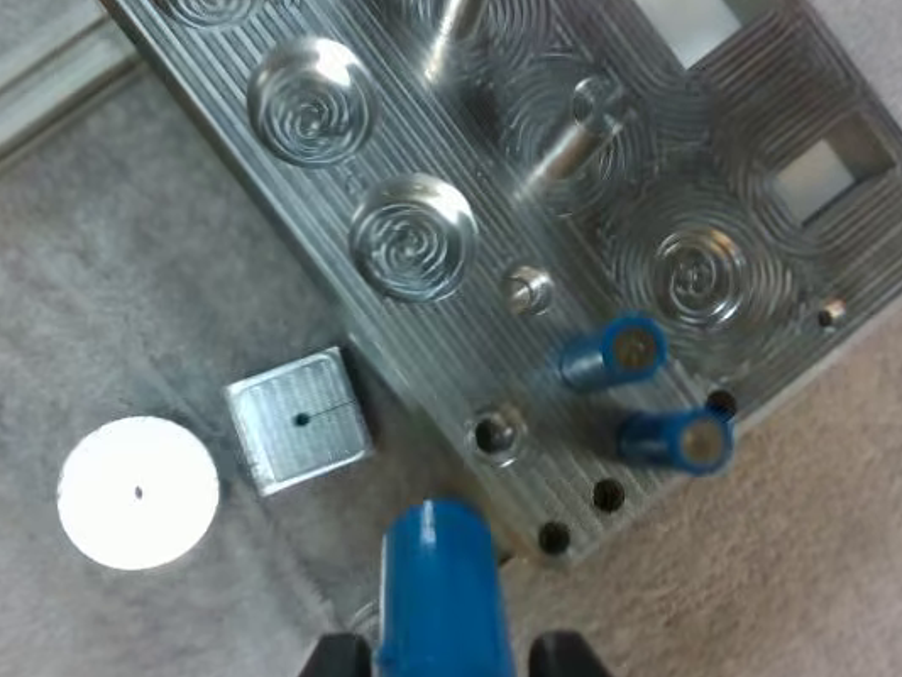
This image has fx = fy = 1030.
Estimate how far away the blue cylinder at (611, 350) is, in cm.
30.9
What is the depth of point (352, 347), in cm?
36.7
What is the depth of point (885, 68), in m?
0.393
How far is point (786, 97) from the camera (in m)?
0.332
